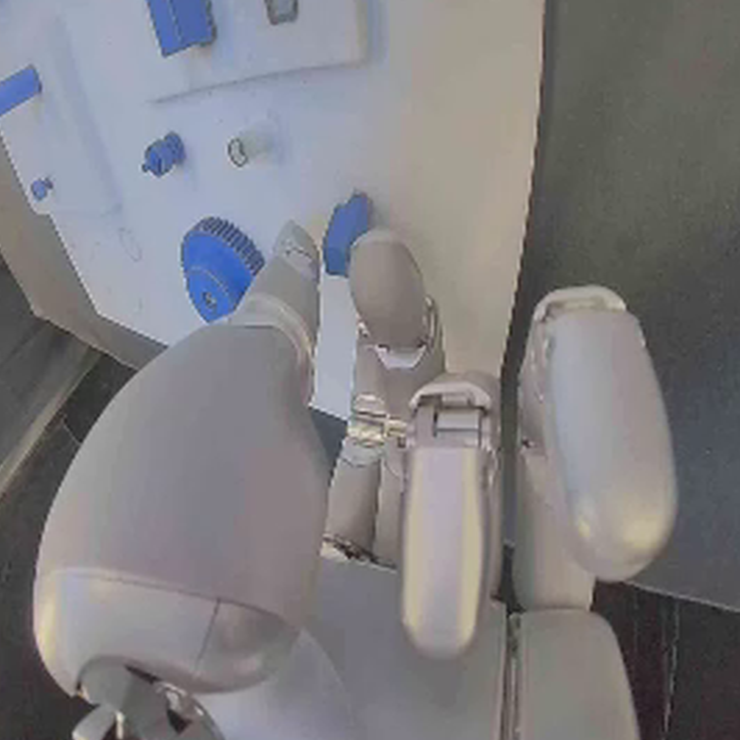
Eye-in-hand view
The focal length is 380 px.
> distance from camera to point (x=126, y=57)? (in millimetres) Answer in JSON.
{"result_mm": 127}
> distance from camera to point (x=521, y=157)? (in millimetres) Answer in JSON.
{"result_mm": 105}
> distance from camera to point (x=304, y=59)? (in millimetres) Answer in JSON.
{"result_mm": 104}
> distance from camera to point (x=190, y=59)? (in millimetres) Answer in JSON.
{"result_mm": 115}
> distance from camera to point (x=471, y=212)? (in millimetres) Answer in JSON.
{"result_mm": 123}
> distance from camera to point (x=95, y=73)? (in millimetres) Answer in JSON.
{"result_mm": 140}
